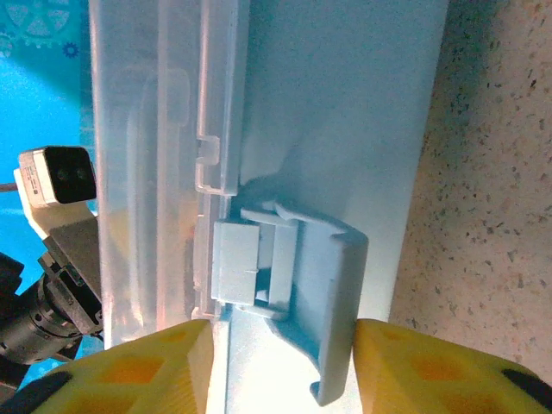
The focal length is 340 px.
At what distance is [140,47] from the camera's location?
9.4cm

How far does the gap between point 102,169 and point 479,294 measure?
0.446 ft

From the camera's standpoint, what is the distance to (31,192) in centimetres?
23.2

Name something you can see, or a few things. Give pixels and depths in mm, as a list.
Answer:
- light-blue latch (323, 294): 92 mm

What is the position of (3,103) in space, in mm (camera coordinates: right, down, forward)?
(-526, -206, 642)

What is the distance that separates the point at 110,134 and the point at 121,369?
2.52 inches

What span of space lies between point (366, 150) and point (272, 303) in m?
0.060

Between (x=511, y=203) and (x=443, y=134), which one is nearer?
(x=511, y=203)

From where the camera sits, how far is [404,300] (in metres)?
0.177

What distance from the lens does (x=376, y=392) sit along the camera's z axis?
72mm

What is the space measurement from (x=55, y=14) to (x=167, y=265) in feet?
2.567

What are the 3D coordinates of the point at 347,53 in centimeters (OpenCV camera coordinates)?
(2.3, -5.1, 11.0)

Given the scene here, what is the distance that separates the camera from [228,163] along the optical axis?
0.102 metres

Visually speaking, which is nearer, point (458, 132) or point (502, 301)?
point (502, 301)

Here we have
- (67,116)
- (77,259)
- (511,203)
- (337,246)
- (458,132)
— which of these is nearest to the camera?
(337,246)

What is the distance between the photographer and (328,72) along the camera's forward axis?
0.110 metres

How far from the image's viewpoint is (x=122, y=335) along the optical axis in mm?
118

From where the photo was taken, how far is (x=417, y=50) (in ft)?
0.369
